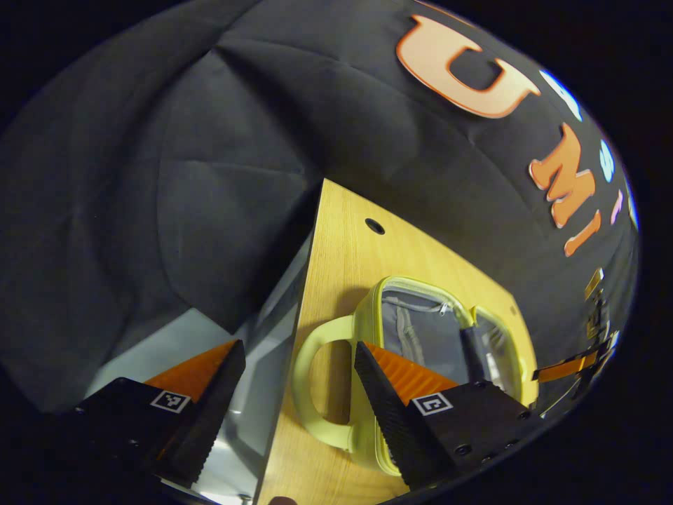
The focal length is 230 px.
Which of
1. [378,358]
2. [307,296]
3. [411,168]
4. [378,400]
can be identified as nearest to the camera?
[378,400]

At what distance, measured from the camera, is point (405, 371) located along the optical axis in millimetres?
104

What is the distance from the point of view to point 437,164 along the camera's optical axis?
0.49 meters

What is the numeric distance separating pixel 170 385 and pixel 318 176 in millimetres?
582

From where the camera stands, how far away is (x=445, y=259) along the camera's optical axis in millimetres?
655

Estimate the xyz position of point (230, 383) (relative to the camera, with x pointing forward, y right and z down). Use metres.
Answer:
(0.096, -0.056, 0.084)

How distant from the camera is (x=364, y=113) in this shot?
40.6cm

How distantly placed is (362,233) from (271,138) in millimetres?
322

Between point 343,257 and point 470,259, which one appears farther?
point 470,259

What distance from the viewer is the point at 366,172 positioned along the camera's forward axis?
550mm

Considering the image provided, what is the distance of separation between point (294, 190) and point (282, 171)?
70 mm

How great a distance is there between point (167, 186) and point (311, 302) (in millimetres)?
434

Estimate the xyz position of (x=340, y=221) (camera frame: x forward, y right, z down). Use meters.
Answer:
(0.474, 0.009, -0.075)

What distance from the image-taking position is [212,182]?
43.6 centimetres

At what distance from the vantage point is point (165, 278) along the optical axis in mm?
555

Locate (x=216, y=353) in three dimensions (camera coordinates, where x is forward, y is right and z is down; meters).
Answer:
(0.107, -0.069, 0.069)

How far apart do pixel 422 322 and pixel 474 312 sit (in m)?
0.13

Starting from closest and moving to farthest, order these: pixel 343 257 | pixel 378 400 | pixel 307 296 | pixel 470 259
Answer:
pixel 378 400, pixel 307 296, pixel 343 257, pixel 470 259

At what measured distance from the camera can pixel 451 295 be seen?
0.34 meters

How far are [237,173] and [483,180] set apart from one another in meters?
0.64

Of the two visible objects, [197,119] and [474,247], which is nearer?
[197,119]

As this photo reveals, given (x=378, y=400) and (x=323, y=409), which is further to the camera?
(x=323, y=409)

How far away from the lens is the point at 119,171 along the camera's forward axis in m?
0.26
